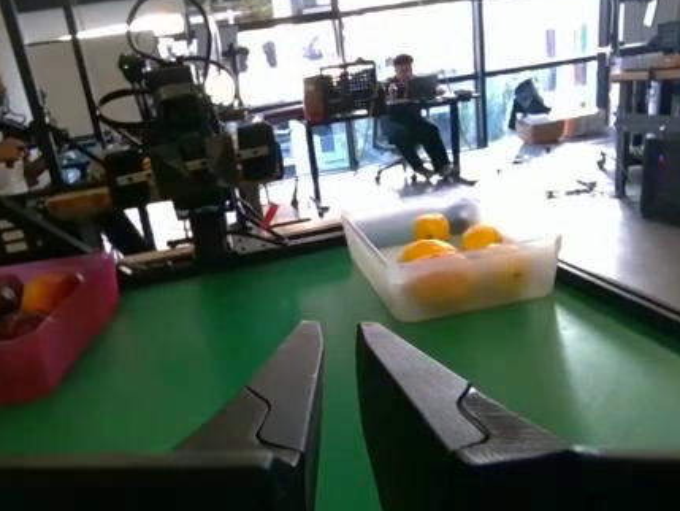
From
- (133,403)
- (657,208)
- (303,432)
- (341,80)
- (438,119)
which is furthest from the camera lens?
(438,119)

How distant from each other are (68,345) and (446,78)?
4222mm

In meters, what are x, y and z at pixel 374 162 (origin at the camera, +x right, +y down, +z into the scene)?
(0.283, -0.777, 4.383)

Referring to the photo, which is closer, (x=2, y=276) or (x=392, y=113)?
(x=2, y=276)

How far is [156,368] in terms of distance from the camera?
0.483 m

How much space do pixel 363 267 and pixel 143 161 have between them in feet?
0.951

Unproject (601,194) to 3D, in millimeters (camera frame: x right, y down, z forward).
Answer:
(1845, -431, 3783)

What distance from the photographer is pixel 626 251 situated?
9.388 feet

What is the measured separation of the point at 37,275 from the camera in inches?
23.82

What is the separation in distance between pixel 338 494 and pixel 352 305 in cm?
28.5

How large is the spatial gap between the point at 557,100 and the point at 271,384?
495.7 centimetres

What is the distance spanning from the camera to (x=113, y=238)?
5.570 ft

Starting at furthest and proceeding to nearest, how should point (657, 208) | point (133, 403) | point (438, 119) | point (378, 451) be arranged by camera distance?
1. point (438, 119)
2. point (657, 208)
3. point (133, 403)
4. point (378, 451)

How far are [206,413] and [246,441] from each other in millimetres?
373

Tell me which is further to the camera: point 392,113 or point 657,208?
point 392,113

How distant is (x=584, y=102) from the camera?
4.529m

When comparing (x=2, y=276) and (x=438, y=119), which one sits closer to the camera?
(x=2, y=276)

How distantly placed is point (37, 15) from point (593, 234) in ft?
11.778

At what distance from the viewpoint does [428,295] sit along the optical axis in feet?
1.707

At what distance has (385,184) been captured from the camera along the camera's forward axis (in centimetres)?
433.6

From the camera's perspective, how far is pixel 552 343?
1.501 feet

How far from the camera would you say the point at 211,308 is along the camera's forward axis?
615 millimetres

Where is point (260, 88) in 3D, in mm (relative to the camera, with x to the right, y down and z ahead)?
(-613, -1279, 3934)
